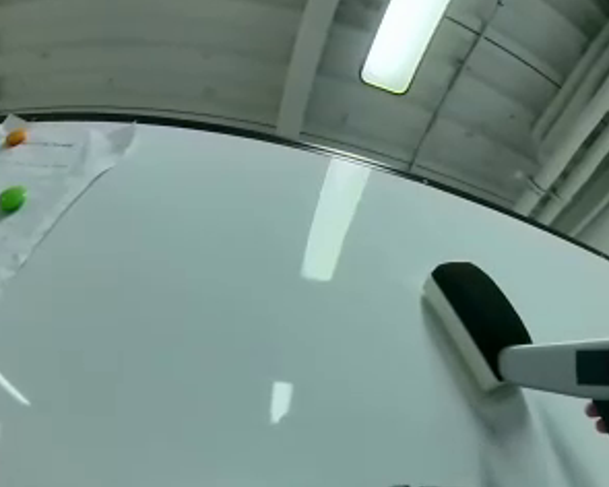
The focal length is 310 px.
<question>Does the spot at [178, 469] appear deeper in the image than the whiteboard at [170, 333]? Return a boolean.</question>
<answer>False</answer>
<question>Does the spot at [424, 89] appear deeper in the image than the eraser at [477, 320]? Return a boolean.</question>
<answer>True</answer>
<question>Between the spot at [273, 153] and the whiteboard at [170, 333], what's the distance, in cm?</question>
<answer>approx 25.5 centimeters</answer>
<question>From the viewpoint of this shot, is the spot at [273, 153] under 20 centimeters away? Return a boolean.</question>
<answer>False</answer>
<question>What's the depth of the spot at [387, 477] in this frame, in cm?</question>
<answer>13.8 centimeters.</answer>
